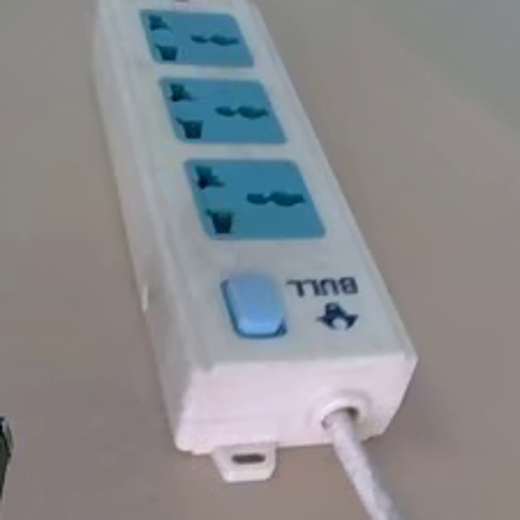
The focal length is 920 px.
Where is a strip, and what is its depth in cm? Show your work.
Position in the image: (241, 213)
Edge pixels: (129, 250), (342, 196)
Apparent span = √((342 - 129)² + (250 - 196)²) = 220 px
Actual span ≈ 5.9 cm
Distance = focal length · actual span / apparent span = 920 · 5.9 / 220 = 24.7 cm
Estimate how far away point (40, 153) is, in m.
0.298
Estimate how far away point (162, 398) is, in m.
0.238
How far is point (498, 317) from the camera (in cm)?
27.1
